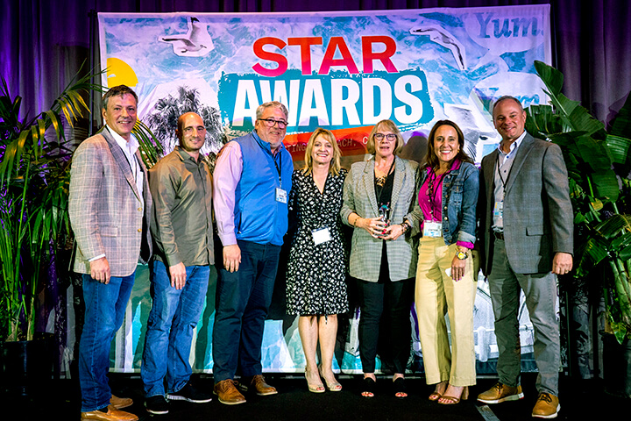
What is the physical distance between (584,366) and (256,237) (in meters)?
2.74

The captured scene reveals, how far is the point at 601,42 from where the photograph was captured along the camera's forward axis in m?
3.80

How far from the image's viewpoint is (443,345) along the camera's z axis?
10.1 feet

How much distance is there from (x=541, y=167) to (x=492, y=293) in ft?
2.80

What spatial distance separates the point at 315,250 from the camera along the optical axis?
3230mm

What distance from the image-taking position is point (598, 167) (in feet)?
10.0

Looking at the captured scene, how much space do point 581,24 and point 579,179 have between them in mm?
1576

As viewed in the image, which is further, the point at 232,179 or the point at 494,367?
the point at 494,367

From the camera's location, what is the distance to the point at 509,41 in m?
3.79

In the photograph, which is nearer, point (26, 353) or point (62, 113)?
point (26, 353)

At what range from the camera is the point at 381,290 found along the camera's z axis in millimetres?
3227

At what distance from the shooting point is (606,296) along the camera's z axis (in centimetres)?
319

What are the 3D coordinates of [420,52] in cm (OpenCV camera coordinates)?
(87, -131, 383)

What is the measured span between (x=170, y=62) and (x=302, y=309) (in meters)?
2.29

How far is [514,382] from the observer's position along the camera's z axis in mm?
3020

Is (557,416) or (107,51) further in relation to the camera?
(107,51)

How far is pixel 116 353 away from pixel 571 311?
11.9ft

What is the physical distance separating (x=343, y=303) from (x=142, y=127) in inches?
83.7

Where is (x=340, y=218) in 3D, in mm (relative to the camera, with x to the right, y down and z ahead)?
(181, 60, 3348)

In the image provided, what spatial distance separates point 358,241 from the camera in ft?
10.7

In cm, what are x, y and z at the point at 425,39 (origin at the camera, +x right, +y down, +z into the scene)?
(91, -142, 384)
